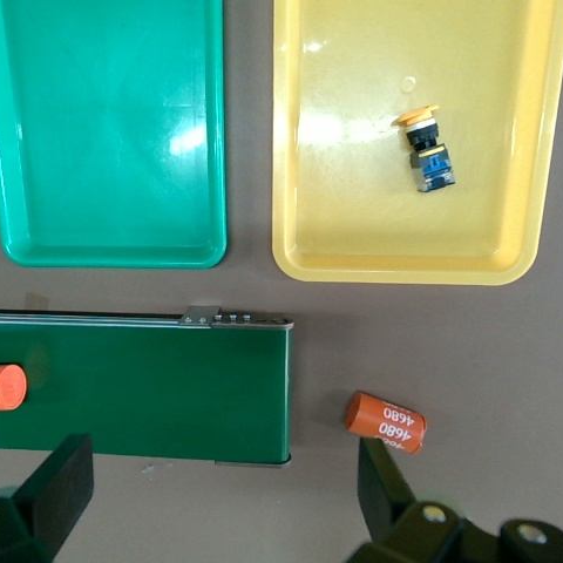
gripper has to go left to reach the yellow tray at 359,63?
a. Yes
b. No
b
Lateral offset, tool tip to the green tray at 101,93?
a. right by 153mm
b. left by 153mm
b
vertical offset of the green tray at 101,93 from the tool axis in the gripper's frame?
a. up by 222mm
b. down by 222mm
a
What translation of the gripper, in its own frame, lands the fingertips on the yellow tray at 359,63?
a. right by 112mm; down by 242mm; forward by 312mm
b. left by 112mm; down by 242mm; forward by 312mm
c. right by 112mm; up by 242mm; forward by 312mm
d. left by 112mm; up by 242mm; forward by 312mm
c
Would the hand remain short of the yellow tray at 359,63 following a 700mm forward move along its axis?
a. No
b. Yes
a
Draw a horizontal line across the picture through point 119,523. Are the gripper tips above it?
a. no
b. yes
b
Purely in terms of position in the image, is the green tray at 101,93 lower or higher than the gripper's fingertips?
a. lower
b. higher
b
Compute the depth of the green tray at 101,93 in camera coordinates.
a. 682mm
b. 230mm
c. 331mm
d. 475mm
d
